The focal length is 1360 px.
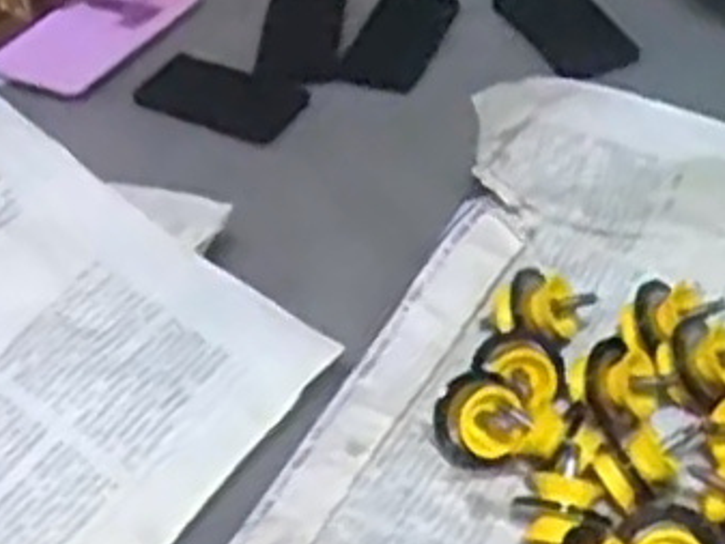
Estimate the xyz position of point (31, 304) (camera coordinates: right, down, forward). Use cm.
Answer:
(-13.0, 1.3, 52.9)

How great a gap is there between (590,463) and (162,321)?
174 millimetres

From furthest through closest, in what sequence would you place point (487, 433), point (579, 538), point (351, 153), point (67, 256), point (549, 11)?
point (549, 11) → point (351, 153) → point (67, 256) → point (487, 433) → point (579, 538)

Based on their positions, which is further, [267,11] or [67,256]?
[267,11]

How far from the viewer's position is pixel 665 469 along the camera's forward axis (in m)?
0.48

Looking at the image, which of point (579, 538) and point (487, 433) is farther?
point (487, 433)

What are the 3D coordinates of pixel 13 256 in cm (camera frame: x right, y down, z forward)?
(-14.0, -0.6, 53.8)

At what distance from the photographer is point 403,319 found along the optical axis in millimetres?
545

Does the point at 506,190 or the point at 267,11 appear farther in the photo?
the point at 267,11

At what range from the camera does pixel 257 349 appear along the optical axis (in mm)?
518

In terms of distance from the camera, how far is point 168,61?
0.69m

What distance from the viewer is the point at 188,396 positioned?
0.51 m

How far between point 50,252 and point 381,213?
0.15 meters

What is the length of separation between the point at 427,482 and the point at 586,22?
0.31 metres

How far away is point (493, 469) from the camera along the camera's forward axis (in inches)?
19.51

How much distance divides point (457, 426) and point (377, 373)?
5.0cm

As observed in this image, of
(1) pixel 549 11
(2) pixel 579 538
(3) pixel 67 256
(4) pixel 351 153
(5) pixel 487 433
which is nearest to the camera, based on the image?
(2) pixel 579 538

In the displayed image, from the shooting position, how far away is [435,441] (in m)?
0.50

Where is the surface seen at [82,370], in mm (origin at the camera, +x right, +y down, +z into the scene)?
(-106, 38, 513)

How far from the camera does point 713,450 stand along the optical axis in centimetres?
48.0

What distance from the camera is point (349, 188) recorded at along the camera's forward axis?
62.7cm

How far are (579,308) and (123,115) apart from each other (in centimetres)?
25.9

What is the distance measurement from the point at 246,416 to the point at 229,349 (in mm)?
33
